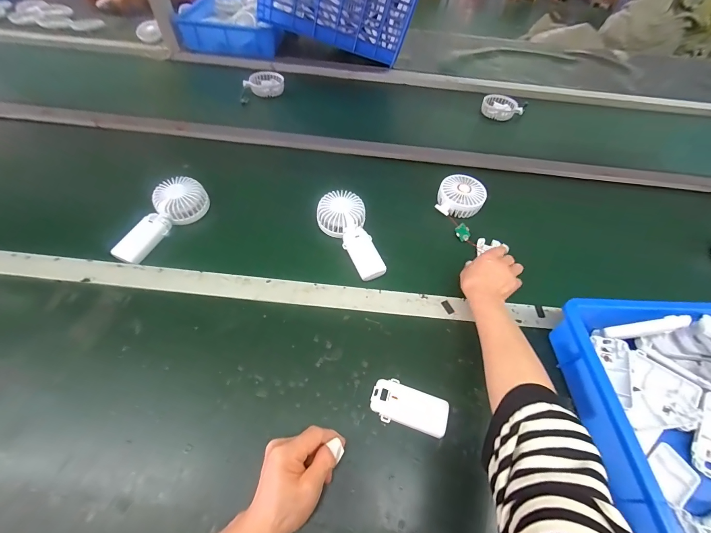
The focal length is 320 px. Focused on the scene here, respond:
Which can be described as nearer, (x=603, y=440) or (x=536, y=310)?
(x=603, y=440)

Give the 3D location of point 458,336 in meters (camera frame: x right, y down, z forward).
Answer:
(0.149, 0.101, 0.457)

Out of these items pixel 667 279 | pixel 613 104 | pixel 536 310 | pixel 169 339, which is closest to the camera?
pixel 169 339

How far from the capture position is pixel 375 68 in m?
0.998

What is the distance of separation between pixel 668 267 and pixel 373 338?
0.656m

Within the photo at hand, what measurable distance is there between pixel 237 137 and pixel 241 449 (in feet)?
2.093

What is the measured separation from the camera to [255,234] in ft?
2.605

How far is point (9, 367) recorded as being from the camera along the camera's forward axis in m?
0.406

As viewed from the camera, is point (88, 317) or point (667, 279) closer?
point (88, 317)

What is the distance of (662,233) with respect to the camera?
0.681m

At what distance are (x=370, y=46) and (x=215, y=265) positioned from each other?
2.565 feet

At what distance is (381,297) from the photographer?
19.34 inches

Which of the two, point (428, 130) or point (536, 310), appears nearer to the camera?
point (536, 310)

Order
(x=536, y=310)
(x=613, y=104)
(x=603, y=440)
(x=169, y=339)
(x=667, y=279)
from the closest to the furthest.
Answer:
1. (x=603, y=440)
2. (x=169, y=339)
3. (x=536, y=310)
4. (x=667, y=279)
5. (x=613, y=104)

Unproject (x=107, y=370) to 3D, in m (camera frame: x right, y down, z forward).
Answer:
(-0.317, 0.133, 0.407)

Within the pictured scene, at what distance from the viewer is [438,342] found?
1.488ft

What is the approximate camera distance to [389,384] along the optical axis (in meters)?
0.402

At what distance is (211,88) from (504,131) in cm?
95.9

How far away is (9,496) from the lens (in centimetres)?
33.0

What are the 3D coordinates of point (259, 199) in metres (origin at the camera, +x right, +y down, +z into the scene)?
(-0.233, -0.162, 0.769)

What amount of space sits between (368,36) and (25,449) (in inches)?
44.51

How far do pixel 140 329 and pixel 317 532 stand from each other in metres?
0.335

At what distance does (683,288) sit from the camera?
629mm
